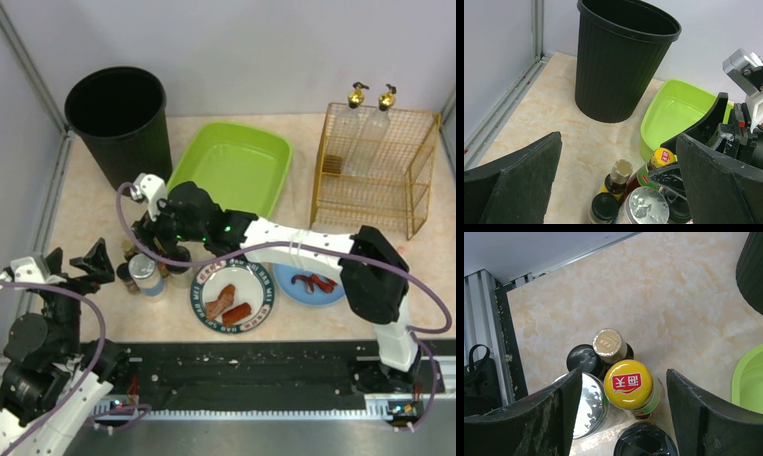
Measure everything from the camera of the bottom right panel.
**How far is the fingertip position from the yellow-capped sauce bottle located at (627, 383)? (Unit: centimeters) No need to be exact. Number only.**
2

